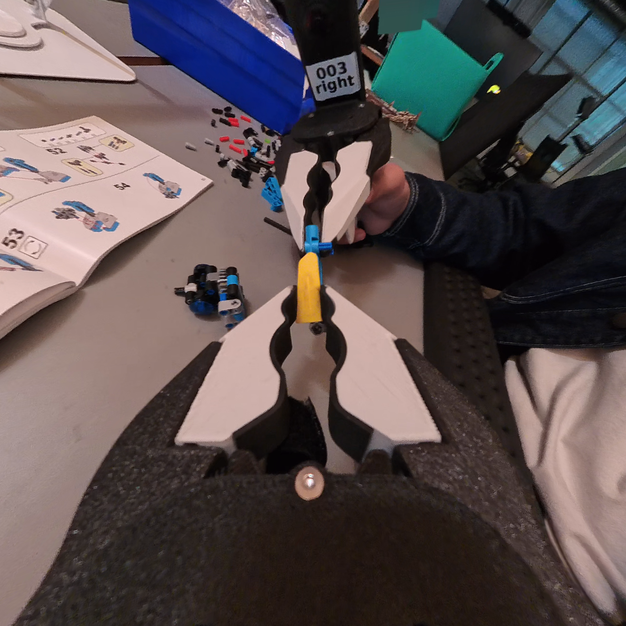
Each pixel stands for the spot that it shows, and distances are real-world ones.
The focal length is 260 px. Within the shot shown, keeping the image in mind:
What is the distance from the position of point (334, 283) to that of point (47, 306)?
0.737 feet

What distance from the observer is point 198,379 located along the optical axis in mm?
79

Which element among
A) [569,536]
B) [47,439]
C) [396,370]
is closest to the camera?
[396,370]

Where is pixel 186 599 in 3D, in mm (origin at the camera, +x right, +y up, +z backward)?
(-18, -42, -38)

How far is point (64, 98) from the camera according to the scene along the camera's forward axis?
26.3 cm

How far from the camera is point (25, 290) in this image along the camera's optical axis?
13.7cm

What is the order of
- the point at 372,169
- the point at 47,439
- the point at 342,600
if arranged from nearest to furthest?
the point at 342,600 → the point at 47,439 → the point at 372,169

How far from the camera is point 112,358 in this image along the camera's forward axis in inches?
6.08

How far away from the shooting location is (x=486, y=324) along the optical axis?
34.0 centimetres

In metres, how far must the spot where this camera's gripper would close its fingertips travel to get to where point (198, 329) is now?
0.09

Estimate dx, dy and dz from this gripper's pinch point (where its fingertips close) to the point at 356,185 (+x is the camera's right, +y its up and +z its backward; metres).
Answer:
(0.029, 0.070, -0.021)

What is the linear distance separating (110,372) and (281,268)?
0.16m

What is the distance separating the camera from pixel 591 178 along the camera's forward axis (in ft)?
1.12

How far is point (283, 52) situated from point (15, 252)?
40.6cm

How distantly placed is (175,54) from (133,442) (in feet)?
1.89

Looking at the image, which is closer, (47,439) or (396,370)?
(396,370)

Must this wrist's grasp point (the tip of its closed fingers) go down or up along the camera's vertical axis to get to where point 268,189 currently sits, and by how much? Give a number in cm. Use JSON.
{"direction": "up", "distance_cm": 14.2}

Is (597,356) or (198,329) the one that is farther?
(597,356)

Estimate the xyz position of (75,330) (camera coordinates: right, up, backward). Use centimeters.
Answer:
(-13.9, -1.0, -15.4)

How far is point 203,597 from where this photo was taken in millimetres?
39

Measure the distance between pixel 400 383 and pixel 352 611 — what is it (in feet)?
0.16

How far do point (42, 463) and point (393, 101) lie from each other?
148.3 centimetres

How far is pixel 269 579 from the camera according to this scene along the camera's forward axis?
0.04 m

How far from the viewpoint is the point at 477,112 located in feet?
3.48

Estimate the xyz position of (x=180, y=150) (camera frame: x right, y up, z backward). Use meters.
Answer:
(-0.151, 0.186, -0.300)

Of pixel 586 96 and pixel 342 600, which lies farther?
pixel 586 96

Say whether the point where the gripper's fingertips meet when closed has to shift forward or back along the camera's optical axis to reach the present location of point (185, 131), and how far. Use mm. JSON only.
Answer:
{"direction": "forward", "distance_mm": 173}
